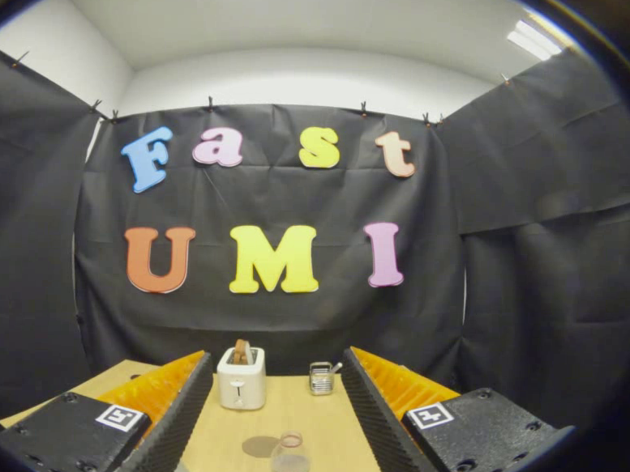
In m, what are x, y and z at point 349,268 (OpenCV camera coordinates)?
(0.139, 0.144, 1.036)

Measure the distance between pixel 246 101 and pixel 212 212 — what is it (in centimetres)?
74.1

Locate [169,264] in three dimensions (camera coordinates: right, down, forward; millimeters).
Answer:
(-565, 123, 926)

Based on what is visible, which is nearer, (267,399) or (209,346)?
(267,399)

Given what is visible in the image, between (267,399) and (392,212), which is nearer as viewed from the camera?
(267,399)

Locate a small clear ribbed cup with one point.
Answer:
[322,378]

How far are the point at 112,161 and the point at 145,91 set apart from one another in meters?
0.662

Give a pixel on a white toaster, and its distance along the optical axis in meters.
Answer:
(242, 383), 0.555 meters

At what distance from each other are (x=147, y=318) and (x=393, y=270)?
1025 millimetres

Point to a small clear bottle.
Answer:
(290, 462)

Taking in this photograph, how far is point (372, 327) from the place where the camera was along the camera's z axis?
3.295 feet

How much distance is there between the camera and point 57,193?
0.720m

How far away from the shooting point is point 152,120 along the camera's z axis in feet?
3.478

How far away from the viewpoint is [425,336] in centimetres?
103.4

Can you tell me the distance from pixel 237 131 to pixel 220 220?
0.504m

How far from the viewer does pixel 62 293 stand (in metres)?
0.693

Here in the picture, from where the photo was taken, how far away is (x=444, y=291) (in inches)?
43.01

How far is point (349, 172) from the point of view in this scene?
1155 millimetres

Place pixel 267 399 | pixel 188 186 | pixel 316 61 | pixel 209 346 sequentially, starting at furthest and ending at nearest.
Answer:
pixel 316 61 > pixel 188 186 > pixel 209 346 > pixel 267 399

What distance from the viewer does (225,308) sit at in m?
0.919
